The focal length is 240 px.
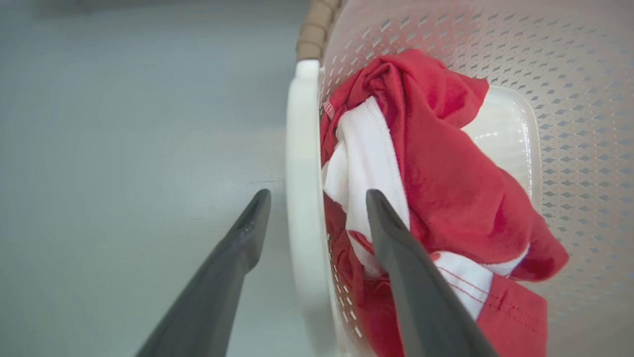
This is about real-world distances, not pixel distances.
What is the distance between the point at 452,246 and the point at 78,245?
31.4 cm

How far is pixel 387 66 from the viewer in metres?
0.131

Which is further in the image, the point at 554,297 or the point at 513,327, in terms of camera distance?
the point at 554,297

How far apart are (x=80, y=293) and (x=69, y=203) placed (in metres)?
0.088

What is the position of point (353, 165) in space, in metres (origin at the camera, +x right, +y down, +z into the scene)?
(0.019, -0.013, 0.130)

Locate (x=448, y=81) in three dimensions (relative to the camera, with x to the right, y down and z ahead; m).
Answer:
(0.080, -0.067, 0.147)

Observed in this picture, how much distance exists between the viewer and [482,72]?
21.2cm

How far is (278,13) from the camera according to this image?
230 mm

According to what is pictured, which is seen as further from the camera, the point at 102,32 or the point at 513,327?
the point at 102,32

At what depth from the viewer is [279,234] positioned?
0.781 feet

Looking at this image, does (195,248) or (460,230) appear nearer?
(460,230)

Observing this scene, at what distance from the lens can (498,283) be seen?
127mm

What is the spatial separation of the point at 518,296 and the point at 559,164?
18.9cm

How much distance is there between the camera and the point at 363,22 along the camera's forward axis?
11.8 centimetres

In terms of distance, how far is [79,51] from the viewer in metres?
0.207

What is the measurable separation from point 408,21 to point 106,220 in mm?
296

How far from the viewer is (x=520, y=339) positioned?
0.410 ft

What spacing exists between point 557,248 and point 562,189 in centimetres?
13.4

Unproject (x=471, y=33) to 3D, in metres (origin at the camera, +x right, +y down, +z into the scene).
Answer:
(0.105, -0.108, 0.161)

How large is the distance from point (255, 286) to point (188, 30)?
253 mm

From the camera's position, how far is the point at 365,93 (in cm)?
14.2
